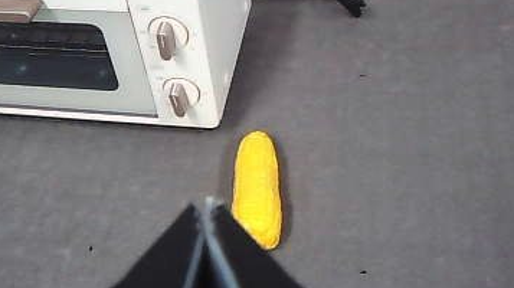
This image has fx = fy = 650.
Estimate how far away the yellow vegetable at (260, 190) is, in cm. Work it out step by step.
Real span ≈ 4.1 cm
Edge pixels: (233, 190), (278, 190)
Span in the image = 278 − 233 = 45 px
Depth = focal length × real span / span in the image = 650 × 4.1 / 45 = 59.2 cm
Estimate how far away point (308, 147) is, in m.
0.663
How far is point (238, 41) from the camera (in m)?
0.719
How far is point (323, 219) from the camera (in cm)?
60.1
